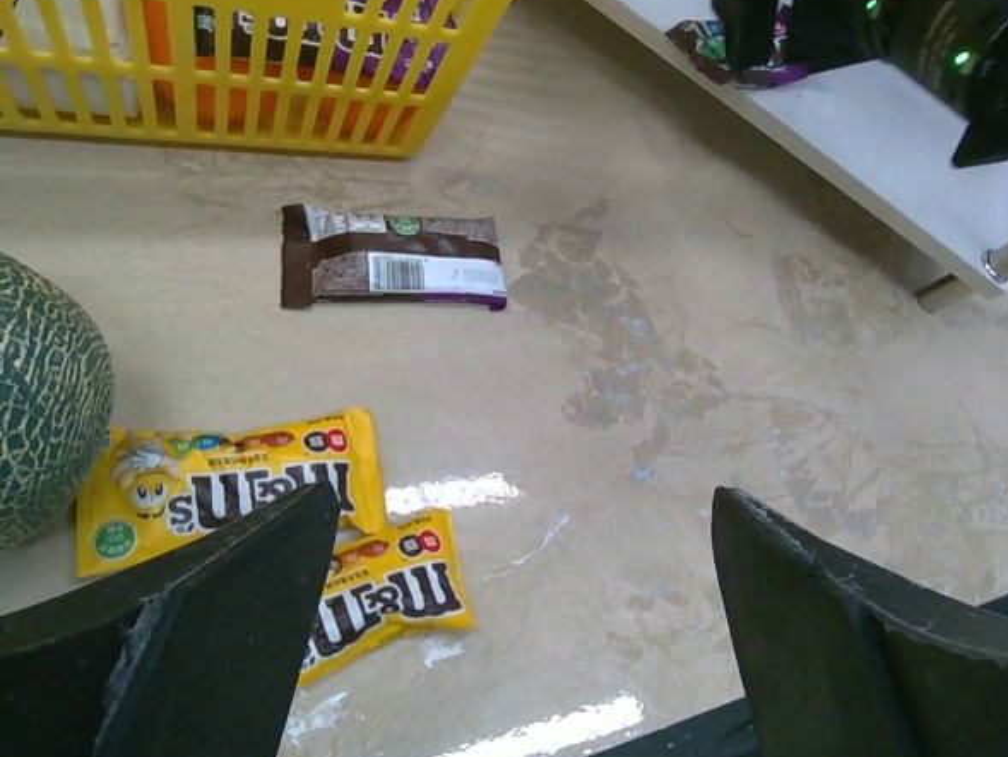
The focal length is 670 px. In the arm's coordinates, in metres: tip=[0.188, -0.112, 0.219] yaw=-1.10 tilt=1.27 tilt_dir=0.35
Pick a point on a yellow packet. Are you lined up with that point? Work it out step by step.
Yellow packet: at (394, 581)
Going straight down, the gripper lands at: (388, 589)
Error right in the image ≈ 0.002 m
Error up in the image ≈ 0.004 m
Image right, in the arm's axes = (cos(yaw), sin(yaw)) = (cos(-1.10), sin(-1.10)) = (0.454, -0.891)
Image up, in the arm's axes = (-sin(yaw), cos(yaw)) = (0.891, 0.454)
Move = error right * image right + error up * image up = 0.002 * (0.454, -0.891) + 0.004 * (0.891, 0.454) = (0.004, 0.000) m
Target = tip + move = (0.188, -0.112) + (0.004, 0.000) = (0.192, -0.112) m
Distance to move = sqrt(0.004^2 + 0.000^2) = 0.004 m
Lined up (within 0.02 m)? 0.004 < 0.02, so yes
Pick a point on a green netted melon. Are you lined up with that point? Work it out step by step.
Green netted melon: at (55, 358)
Going straight down, the gripper lands at: (388, 589)
Error right in the image ≈ -0.127 m
Error up in the image ≈ 0.060 m
Image right, in the arm's axes = (cos(yaw), sin(yaw)) = (cos(-1.10), sin(-1.10)) = (0.454, -0.891)
Image up, in the arm's axes = (-sin(yaw), cos(yaw)) = (0.891, 0.454)
Move = error right * image right + error up * image up = -0.127 * (0.454, -0.891) + 0.060 * (0.891, 0.454) = (-0.004, 0.140) m
Target = tip + move = (0.188, -0.112) + (-0.004, 0.140) = (0.184, 0.028) m
Distance to move = sqrt((-0.004)^2 + 0.140^2) = 0.140 m
Lined up (within 0.02 m)? 0.140 >= 0.02, so no
